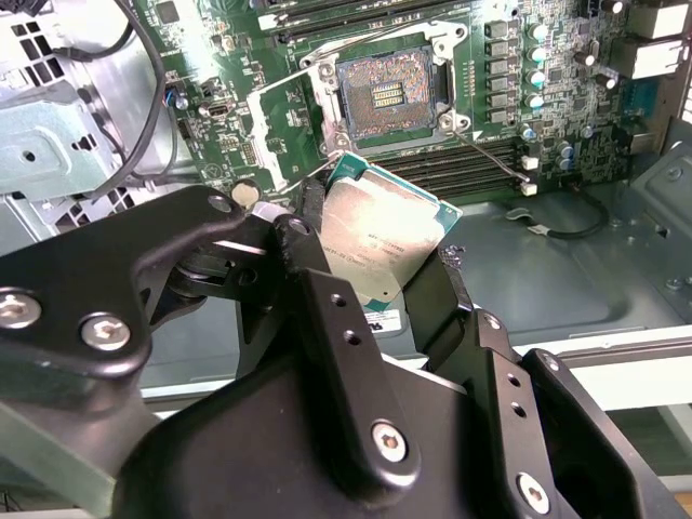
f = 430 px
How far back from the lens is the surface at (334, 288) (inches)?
3.7

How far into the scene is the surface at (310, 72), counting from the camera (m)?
0.265

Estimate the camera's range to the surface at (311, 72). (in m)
0.265

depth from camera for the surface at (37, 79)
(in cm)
25.6

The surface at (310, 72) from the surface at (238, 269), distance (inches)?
7.7

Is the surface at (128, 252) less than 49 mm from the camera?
No.

